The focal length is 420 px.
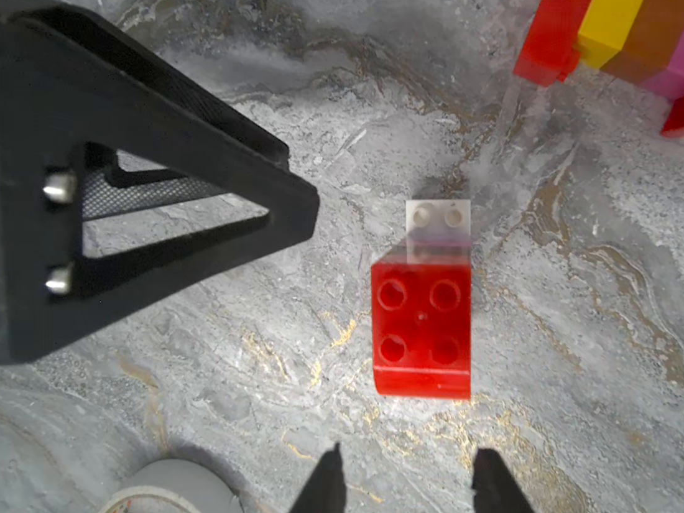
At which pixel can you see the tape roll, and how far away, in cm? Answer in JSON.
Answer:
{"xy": [196, 486], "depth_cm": 26.7}

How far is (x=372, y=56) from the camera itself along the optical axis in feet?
0.71

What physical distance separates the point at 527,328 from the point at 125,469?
0.26 meters

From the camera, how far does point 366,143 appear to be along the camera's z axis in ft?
0.73

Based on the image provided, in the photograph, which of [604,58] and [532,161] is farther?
[532,161]

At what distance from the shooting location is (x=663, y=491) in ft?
0.66

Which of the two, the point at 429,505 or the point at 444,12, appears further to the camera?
the point at 429,505

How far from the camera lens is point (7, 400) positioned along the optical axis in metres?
0.32

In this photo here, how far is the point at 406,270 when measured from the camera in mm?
137

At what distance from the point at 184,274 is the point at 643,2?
196mm

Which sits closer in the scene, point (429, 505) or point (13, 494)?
point (429, 505)

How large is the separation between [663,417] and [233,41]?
11.66 inches

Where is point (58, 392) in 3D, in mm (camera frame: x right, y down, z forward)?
(-175, 80, 304)

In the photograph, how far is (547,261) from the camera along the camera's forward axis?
203 mm

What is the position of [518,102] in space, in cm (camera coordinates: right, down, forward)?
(8.9, -7.3, 19.7)

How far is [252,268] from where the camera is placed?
252mm

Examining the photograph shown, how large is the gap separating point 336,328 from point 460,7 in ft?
0.56

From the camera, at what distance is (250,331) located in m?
0.26
